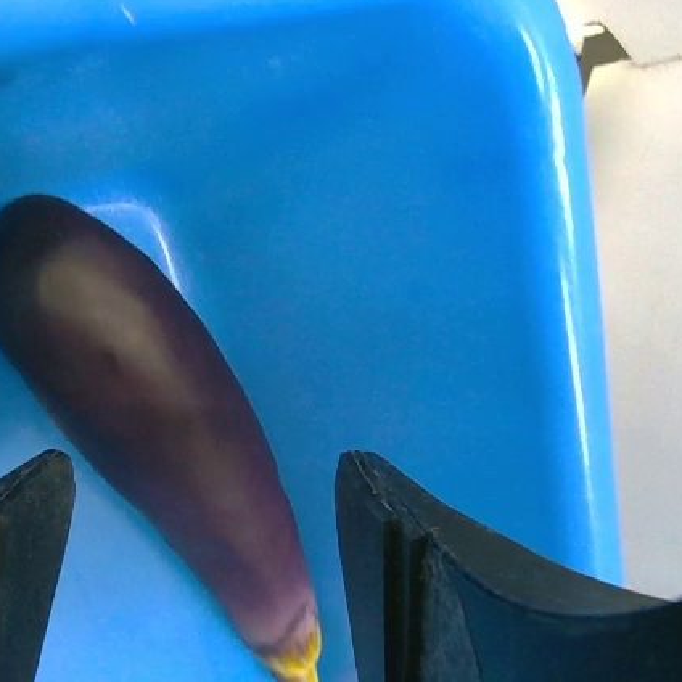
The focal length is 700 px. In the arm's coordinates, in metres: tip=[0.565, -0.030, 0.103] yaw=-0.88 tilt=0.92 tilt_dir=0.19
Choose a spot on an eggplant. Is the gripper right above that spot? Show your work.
Eggplant: at (100, 333)
Where the gripper would land: (135, 438)
Gap right in the picture ≈ -0.010 m
Gap up in the picture ≈ 0.027 m
Picture right, in the arm's axes = (cos(yaw), sin(yaw)) = (cos(-0.88), sin(-0.88)) = (0.637, -0.771)
Picture up, in the arm's axes = (-sin(yaw), cos(yaw)) = (0.771, 0.637)
Move = gap right × picture right + gap up × picture up = -0.010 × (0.637, -0.771) + 0.027 × (0.771, 0.637) = (0.014, 0.025) m
Goal = tip + move = (0.565, -0.030) + (0.014, 0.025) = (0.579, -0.005) m
Distance to move = √(0.014² + 0.025²) = 0.029 m
Lined up (within 0.02 m)? 0.029 ≥ 0.02, so no
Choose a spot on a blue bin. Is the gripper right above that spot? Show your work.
Blue bin: at (317, 137)
Where the gripper would land: (135, 438)
Gap right in the picture ≈ 0.034 m
Gap up in the picture ≈ 0.073 m
Picture right, in the arm's axes = (cos(yaw), sin(yaw)) = (cos(-0.88), sin(-0.88)) = (0.637, -0.771)
Picture up, in the arm's axes = (-sin(yaw), cos(yaw)) = (0.771, 0.637)
Move = gap right × picture right + gap up × picture up = 0.034 × (0.637, -0.771) + 0.073 × (0.771, 0.637) = (0.078, 0.020) m
Goal = tip + move = (0.565, -0.030) + (0.078, 0.020) = (0.643, -0.010) m
Distance to move = √(0.078² + 0.020²) = 0.081 m
Lined up (within 0.02 m)? 0.081 ≥ 0.02, so no
